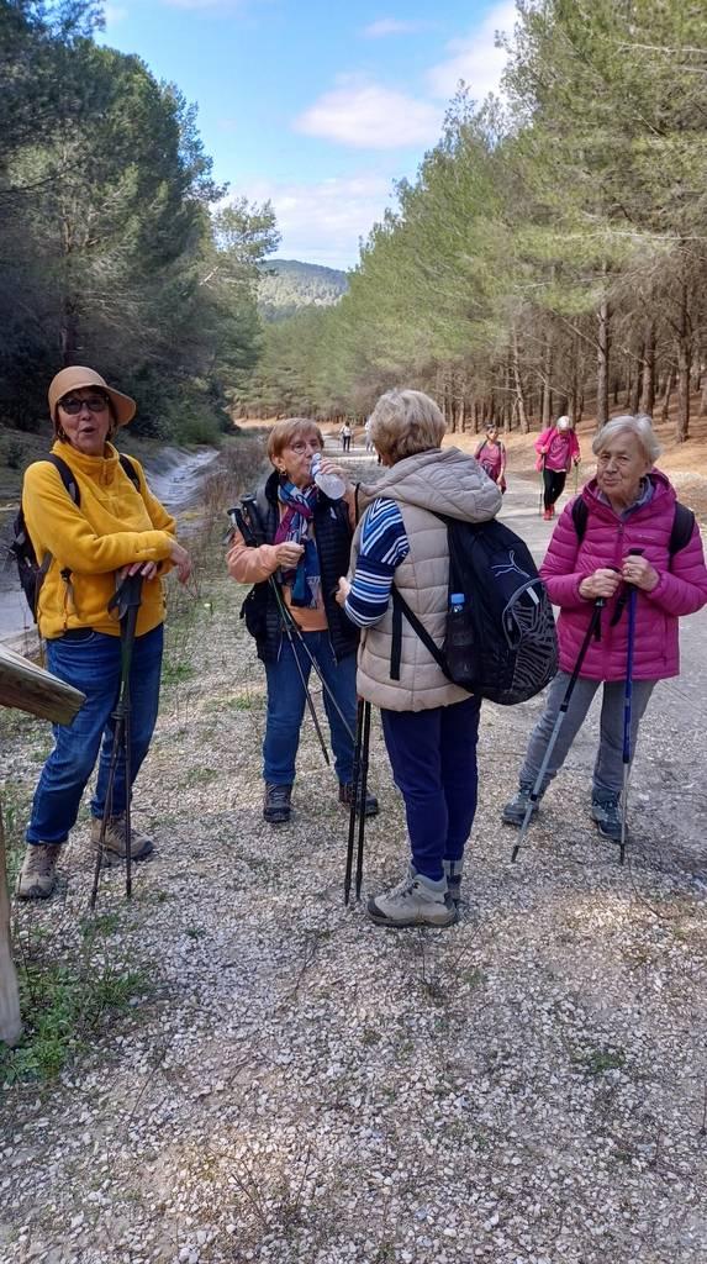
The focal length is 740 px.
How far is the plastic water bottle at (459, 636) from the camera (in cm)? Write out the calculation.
Opposite edges: (455, 592), (461, 687)
True size ≈ 30.9 cm
Apparent size = √((461 − 455)² + (687 − 592)²) = 95 px
Depth = focal length × true size / apparent size = 740 × 30.9 / 95 = 240.7 cm
